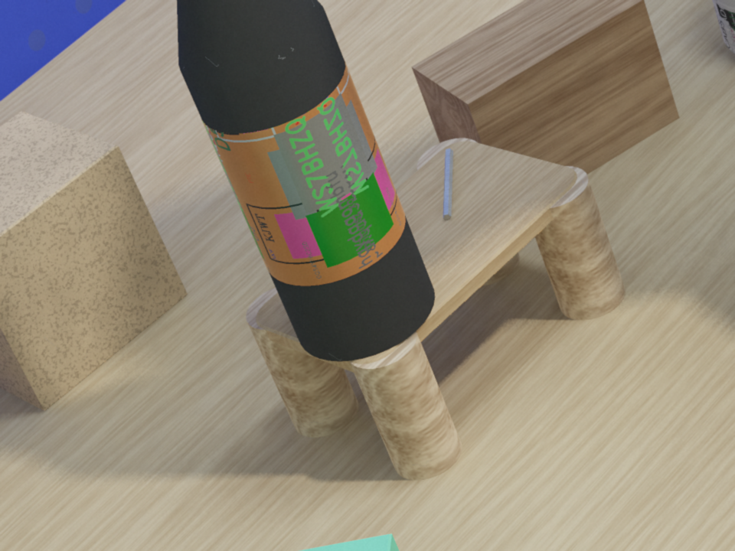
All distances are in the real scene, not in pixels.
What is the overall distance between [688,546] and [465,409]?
5.68 inches

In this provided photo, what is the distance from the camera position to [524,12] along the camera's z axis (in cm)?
112.6

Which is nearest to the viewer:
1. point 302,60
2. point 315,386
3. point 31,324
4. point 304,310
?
point 302,60

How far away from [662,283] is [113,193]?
261mm

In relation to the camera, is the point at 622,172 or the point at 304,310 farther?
the point at 622,172

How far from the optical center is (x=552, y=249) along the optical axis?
1.016m

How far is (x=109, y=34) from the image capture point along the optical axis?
1.406 m

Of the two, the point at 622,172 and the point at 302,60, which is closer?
the point at 302,60

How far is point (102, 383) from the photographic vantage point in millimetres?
1118

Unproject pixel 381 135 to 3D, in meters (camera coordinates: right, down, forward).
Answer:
(0.007, -0.072, 1.213)

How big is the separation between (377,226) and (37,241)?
0.220 m

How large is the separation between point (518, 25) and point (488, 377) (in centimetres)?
18.8

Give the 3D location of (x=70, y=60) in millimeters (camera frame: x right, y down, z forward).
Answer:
(-175, -127, 1395)

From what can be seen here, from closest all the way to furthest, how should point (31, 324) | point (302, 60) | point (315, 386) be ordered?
point (302, 60) → point (315, 386) → point (31, 324)

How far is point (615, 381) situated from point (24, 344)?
11.10 inches

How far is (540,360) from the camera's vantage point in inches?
40.28

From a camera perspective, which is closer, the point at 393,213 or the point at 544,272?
the point at 393,213

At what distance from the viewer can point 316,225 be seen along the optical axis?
919 millimetres

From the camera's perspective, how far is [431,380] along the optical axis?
968 mm

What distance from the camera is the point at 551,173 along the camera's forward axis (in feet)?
3.345

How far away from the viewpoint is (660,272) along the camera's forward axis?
3.430ft

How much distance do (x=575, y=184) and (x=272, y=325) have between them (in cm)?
14.2

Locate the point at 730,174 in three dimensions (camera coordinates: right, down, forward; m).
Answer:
(0.167, -0.046, 1.087)
